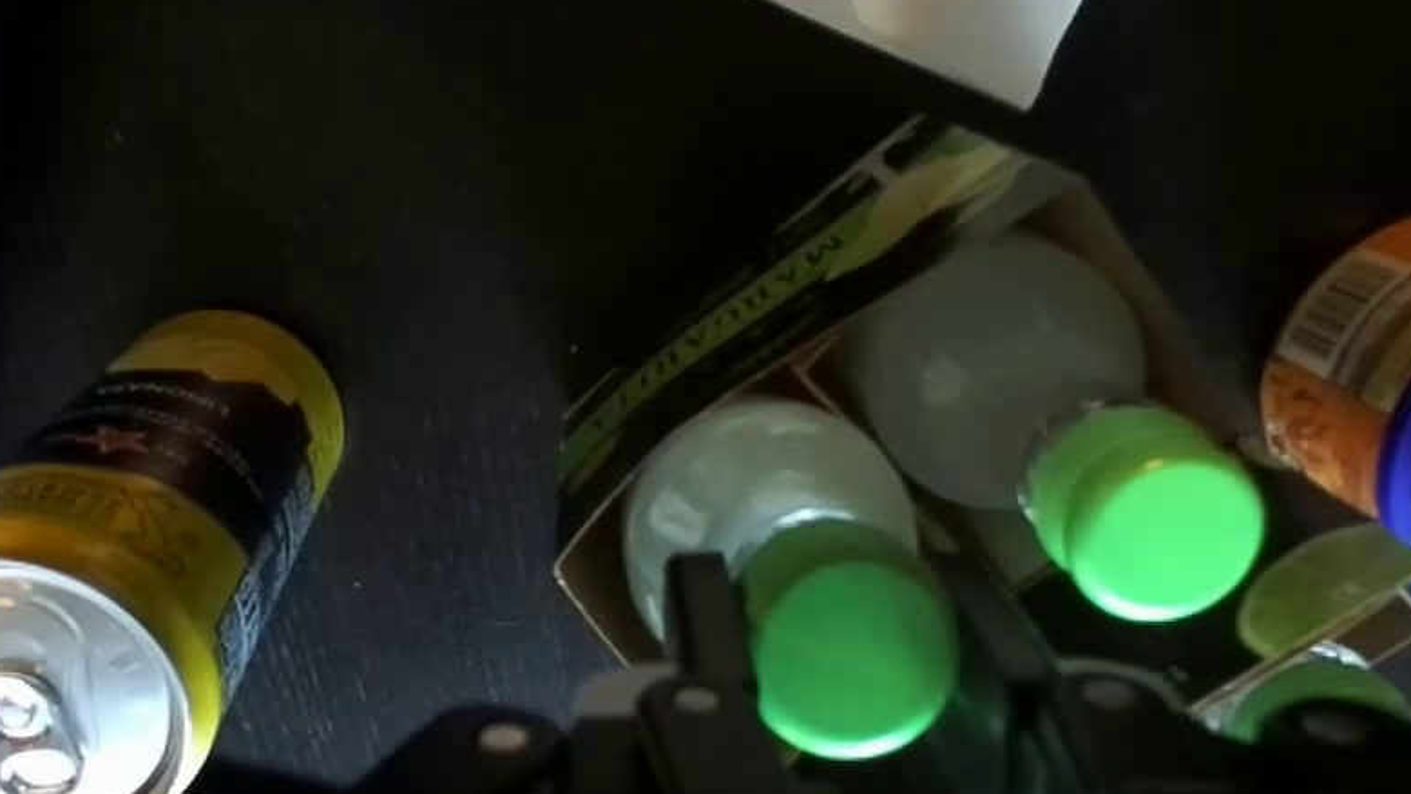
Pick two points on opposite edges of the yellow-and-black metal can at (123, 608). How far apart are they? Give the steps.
True span ≈ 5.8 cm
Edges: (0, 468), (222, 722)
Span in the image = sqrt((222 - 0)^2 + (722 - 468)^2) = 337 px
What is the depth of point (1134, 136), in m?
0.316
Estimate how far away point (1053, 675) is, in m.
0.134
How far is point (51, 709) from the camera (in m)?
0.204
